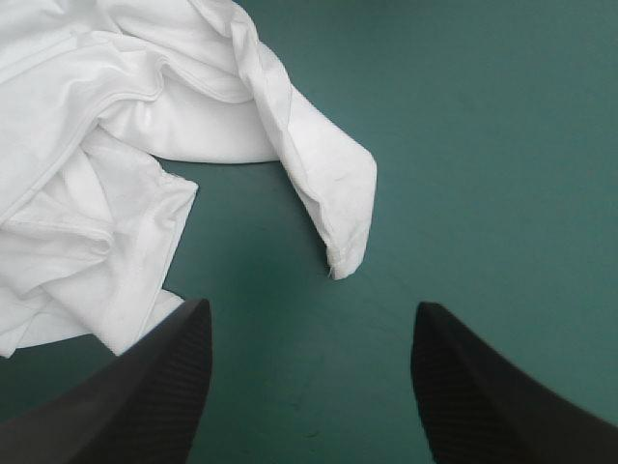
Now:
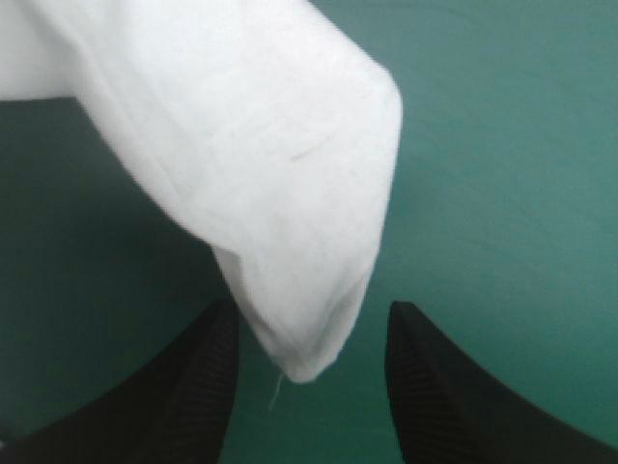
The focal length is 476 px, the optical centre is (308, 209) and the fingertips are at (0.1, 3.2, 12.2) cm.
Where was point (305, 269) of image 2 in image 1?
[341, 218]
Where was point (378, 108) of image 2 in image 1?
[367, 165]
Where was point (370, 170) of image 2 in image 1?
[365, 187]
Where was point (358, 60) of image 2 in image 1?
[358, 148]
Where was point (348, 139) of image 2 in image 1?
[356, 175]
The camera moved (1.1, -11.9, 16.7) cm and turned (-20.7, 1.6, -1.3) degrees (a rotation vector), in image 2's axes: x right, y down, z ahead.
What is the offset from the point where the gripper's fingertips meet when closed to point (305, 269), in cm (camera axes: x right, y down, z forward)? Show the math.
In image 1: (341, 218)
Lens distortion: small
With the camera's turn undone = (341, 218) rotated by (20.7, -1.6, 1.3) degrees = (331, 40)
Shift in y = 40 − 269 = -229 px
Pixels from centre = 40 − 209 = -169 px
Depth = (focal length × move down − pixels from centre × move ahead) / shift = (476 × (-11.9) − (-169) × 16.7) / (-229) = (-5664.4 − (-2822.3)) / (-229) = -2842.1 / (-229) = 12.4 cm
Right of the camera = (x − centre x) × depth / focal length = (305 − 308) × 12.4 / 476 = -0.1 cm
Down from the camera = (y − centre y) × depth / focal length = (269 − 209) × 12.4 / 476 = 1.6 cm
Offset = (right, down, depth) − fingertips = (-0.1, 1.6, 12.4) − (0.1, 3.2, 12.2) = (-0.2, -1.6, 0.2) cm
Between the fingers? maybe
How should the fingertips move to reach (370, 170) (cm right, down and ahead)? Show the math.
In image 1: (365, 187)
Lens distortion: small
With the camera's turn undone = (365, 187) rotated by (20.7, -1.6, 1.3) degrees = (358, 5)
Shift in y = 5 − 170 = -165 px
Pixels from centre = 5 − 209 = -204 px
Depth = (focal length × move down − pixels from centre × move ahead) / shift = (476 × (-11.9) − (-204) × 16.7) / (-165) = (-5664.4 − (-3406.8)) / (-165) = -2257.6 / (-165) = 13.7 cm
Right of the camera = (x − centre x) × depth / focal length = (370 − 308) × 13.7 / 476 = 1.8 cm
Down from the camera = (y − centre y) × depth / focal length = (170 − 209) × 13.7 / 476 = -1.1 cm
Offset = (right, down, depth) − fingertips = (1.8, -1.1, 13.7) − (0.1, 3.2, 12.2) = (1.7, -4.3, 1.5) cm
Between the fingers? no
